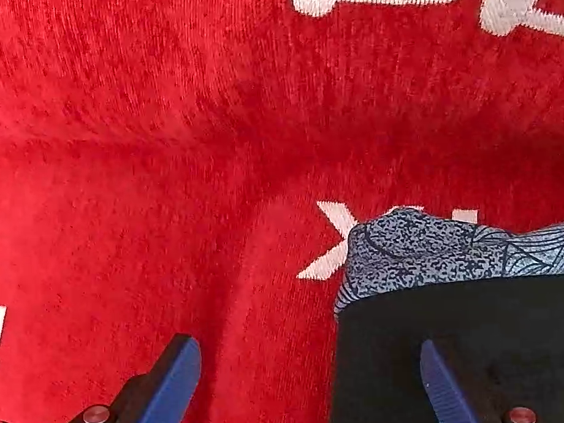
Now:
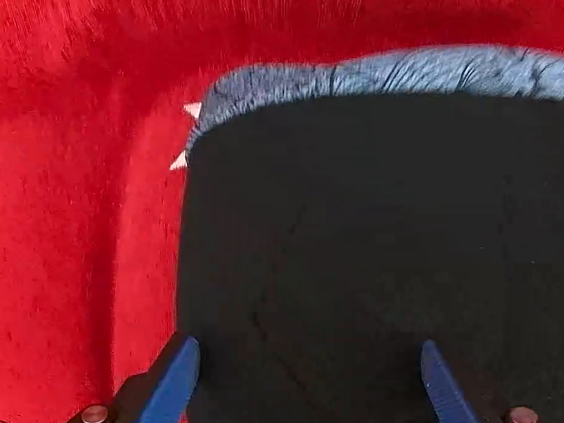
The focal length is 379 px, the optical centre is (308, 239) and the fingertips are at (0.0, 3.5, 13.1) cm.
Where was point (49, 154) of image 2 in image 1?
[152, 215]
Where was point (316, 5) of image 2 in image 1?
[485, 128]
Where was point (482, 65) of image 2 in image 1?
out of view
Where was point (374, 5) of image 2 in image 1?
[542, 139]
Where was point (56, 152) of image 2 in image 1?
[159, 215]
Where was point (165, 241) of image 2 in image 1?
[287, 357]
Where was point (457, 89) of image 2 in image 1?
out of view
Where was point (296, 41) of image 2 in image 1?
[450, 156]
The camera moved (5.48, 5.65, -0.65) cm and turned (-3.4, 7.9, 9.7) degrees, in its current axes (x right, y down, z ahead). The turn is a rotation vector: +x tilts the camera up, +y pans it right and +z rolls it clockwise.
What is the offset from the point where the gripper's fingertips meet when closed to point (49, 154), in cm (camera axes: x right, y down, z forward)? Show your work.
Match in image 1: (152, 215)
Lens distortion: too large to triangulate
Estimated depth: about 23.1 cm
Right of the camera: about -19.4 cm
Down from the camera: about -6.4 cm
Offset = (right, down, depth) - fingertips = (-19.4, -6.4, 23.1) - (0.0, 3.5, 13.1) = (-19.4, -9.9, 10.0) cm
Between the fingers? no
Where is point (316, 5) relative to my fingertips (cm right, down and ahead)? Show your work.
Match in image 1: (485, 128)
Lens distortion: too large to triangulate
Estimated depth: about 19.5 cm
Right of the camera: about 0.5 cm
Down from the camera: about -13.9 cm
Offset = (right, down, depth) - fingertips = (0.5, -13.9, 19.5) - (0.0, 3.5, 13.1) = (0.5, -17.4, 6.4) cm
Between the fingers? no
